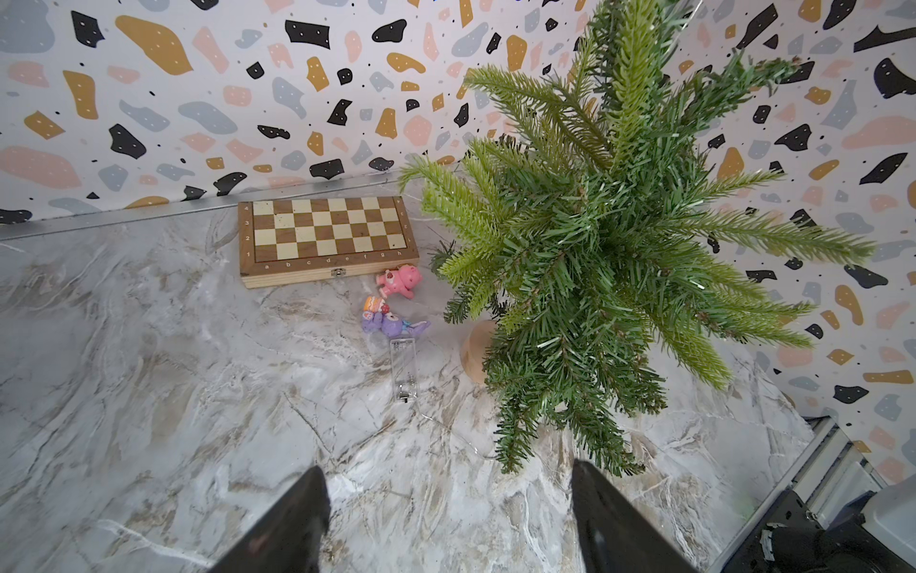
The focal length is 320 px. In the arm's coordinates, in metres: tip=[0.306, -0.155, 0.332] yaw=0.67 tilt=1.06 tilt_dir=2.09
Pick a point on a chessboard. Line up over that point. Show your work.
Chessboard: pixel (326, 238)
Going straight down, the gripper lands at: (380, 509)
Error right in the image: about -0.115 m
Error up in the image: about 0.312 m
Image right, in the arm's axes = (cos(yaw), sin(yaw)) = (cos(0.67), sin(0.67)) = (0.784, 0.621)
Image up, in the arm's axes = (-sin(yaw), cos(yaw)) = (-0.621, 0.784)
Move = error right * image right + error up * image up = -0.115 * (0.784, 0.621) + 0.312 * (-0.621, 0.784) = (-0.284, 0.173) m
New position = tip + move = (0.306, -0.155) + (-0.284, 0.173) = (0.022, 0.018) m
Length of the move = sqrt((-0.284)^2 + 0.173^2) = 0.333 m
Lined up already (within 0.02 m)? 0.333 >= 0.02, so no
